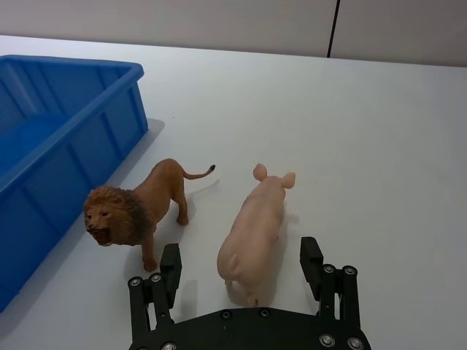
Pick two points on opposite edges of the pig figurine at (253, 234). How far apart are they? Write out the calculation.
Real span ≈ 3.0 cm
Edges: (231, 228), (276, 240)
Span in pixels = √((276 - 231)² + (240 - 228)²) = 47 px
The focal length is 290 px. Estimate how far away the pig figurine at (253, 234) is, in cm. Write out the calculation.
Distance = focal length · real span / span in pixels = 290 · 3.0 / 47 = 18.5 cm
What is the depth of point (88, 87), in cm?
31.5
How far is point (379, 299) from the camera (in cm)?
18.4
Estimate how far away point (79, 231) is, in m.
0.23
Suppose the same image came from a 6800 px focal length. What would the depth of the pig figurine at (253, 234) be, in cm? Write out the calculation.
Distance = focal length · real span / span in pixels = 6800 · 3.0 / 47 = 434.0 cm
